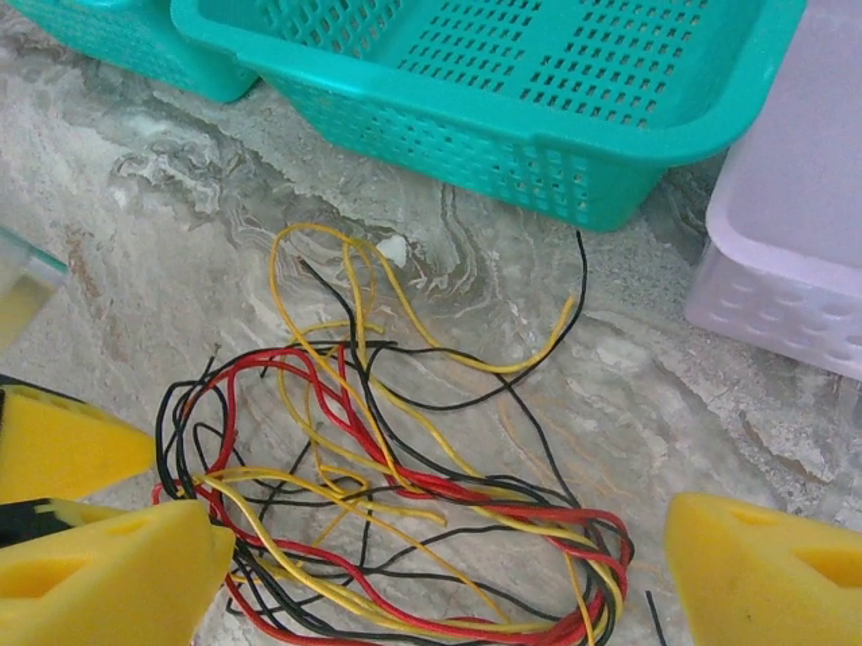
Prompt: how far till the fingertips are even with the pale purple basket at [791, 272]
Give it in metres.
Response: About 0.086 metres along the axis.

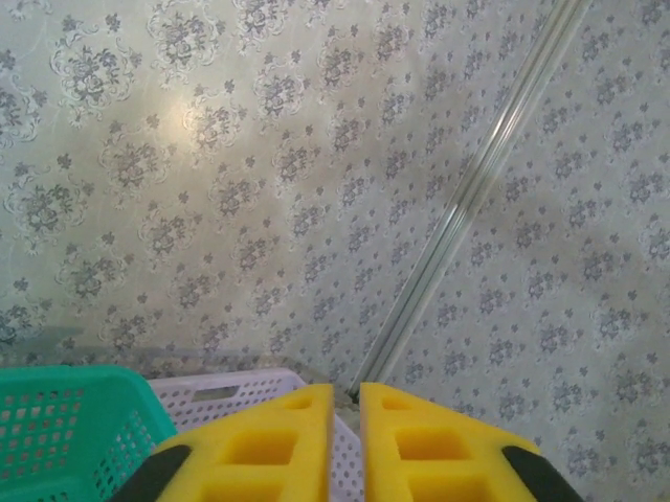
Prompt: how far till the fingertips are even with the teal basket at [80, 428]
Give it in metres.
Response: About 0.202 metres along the axis.

